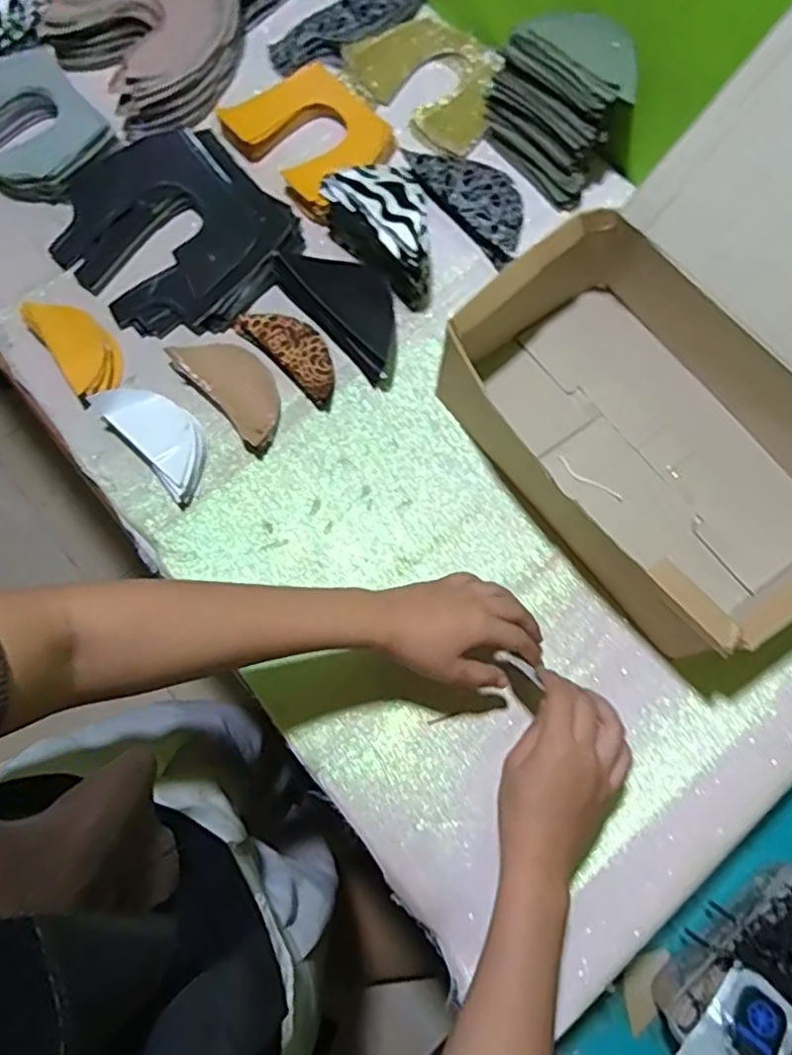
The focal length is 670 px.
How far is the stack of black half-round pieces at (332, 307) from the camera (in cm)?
62.7
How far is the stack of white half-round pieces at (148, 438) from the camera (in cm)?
59.1
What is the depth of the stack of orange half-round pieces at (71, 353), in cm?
62.0
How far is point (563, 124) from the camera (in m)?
0.599
